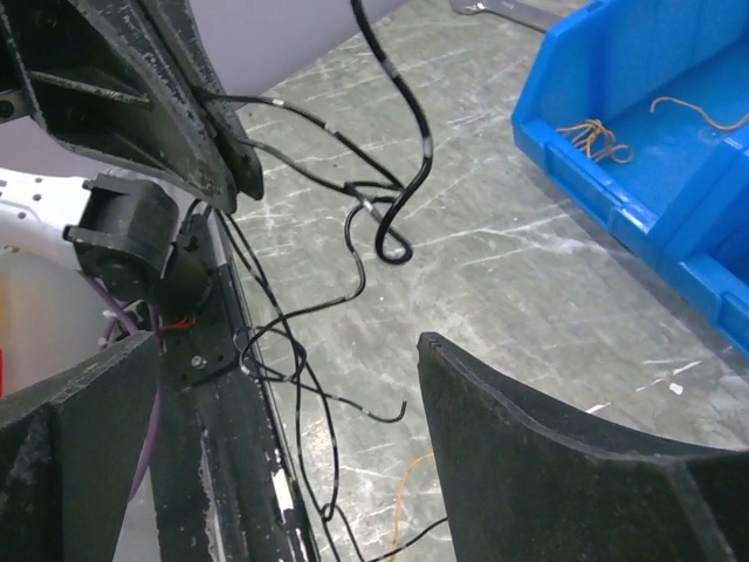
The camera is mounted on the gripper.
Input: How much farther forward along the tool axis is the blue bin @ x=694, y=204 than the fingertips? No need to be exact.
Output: 128 mm
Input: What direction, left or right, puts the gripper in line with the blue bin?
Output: Right
